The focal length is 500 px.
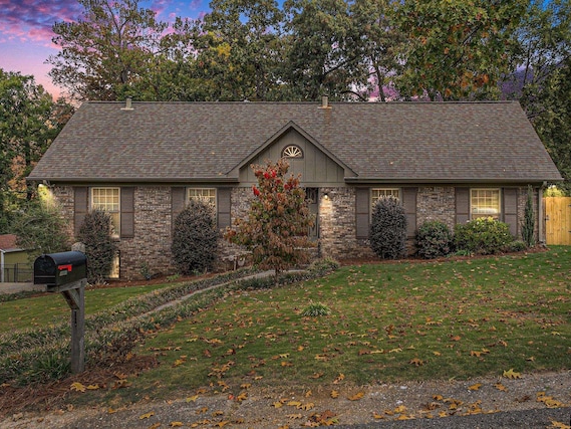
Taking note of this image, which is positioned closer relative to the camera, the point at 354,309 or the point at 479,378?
the point at 479,378

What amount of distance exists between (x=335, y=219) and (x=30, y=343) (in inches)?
499

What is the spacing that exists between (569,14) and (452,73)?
995 inches

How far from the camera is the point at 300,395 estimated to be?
5652 millimetres

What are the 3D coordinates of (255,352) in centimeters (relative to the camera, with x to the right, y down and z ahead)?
(-44, 202, 730)

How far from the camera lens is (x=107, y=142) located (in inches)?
825

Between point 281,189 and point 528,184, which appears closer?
point 281,189

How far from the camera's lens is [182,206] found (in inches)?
760

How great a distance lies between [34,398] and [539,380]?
595 cm

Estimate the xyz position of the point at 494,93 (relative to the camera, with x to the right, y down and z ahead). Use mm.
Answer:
(11094, -6400, 26256)

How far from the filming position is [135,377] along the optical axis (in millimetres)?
6377

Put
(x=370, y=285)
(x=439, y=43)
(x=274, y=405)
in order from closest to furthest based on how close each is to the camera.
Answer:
(x=274, y=405) < (x=439, y=43) < (x=370, y=285)

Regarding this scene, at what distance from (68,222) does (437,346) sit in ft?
53.2

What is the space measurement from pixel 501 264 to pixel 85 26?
30.8 metres

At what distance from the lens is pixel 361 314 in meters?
9.56

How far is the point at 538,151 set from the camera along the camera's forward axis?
66.3 feet

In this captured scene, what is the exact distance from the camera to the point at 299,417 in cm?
504

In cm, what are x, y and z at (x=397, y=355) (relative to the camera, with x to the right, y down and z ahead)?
(154, 192, 677)

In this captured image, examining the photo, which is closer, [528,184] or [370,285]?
[370,285]

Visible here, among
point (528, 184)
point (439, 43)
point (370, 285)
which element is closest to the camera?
point (439, 43)

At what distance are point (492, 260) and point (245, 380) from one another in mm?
12059

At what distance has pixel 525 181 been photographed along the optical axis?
18.9 meters

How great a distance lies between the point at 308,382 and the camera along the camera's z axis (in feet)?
19.7
